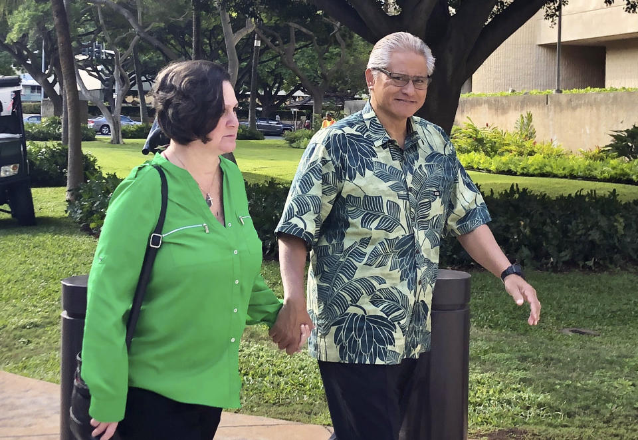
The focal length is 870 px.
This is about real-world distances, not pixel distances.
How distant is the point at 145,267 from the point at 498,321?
17.8 feet

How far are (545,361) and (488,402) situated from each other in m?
1.09

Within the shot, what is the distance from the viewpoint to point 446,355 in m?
3.71

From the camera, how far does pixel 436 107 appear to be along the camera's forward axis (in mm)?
10664

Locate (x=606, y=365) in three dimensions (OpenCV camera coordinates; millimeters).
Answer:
(2016, 1016, 6070)

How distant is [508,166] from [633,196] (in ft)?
20.1

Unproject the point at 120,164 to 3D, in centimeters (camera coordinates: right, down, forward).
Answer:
(-550, -155, 2398)

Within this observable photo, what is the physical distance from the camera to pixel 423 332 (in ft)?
10.2

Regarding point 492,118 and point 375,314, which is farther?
point 492,118

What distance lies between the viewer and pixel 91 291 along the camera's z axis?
2346 mm

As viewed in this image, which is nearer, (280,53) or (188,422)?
(188,422)

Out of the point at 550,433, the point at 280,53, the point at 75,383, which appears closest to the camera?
the point at 75,383

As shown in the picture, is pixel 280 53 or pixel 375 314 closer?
pixel 375 314

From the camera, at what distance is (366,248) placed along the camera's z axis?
9.71ft

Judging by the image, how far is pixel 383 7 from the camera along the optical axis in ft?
42.2

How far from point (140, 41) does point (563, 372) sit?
130 feet

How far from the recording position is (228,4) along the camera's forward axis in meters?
14.6

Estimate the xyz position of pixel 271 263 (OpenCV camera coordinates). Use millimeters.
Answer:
(-537, 496, 9781)

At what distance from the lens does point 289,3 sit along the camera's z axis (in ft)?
48.1

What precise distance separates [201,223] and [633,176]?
56.8 ft

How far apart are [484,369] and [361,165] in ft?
10.8

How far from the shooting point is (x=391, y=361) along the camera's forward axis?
2928 mm

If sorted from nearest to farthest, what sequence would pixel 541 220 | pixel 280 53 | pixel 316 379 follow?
pixel 316 379, pixel 541 220, pixel 280 53
